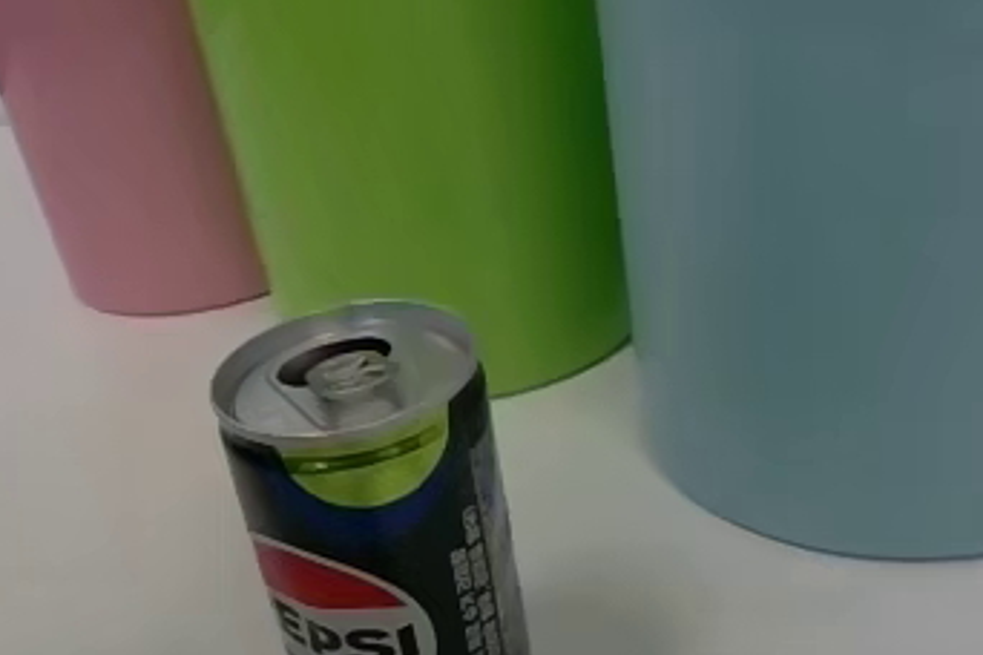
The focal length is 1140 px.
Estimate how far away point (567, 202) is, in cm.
38.1
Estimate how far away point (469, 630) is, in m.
0.23
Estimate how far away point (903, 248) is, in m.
0.26
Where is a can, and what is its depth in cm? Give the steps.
Position in the image: (377, 550)
Opposite edges: (268, 595), (511, 534)
Size in the image = √((511 − 268)² + (595 − 534)²) = 251 px
Real size ≈ 5.0 cm
Distance from the camera = focal length × real size ÷ size in the image = 1140 × 5.0 ÷ 251 = 22.7 cm
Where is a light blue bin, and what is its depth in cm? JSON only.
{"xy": [883, 58], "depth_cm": 23.8}
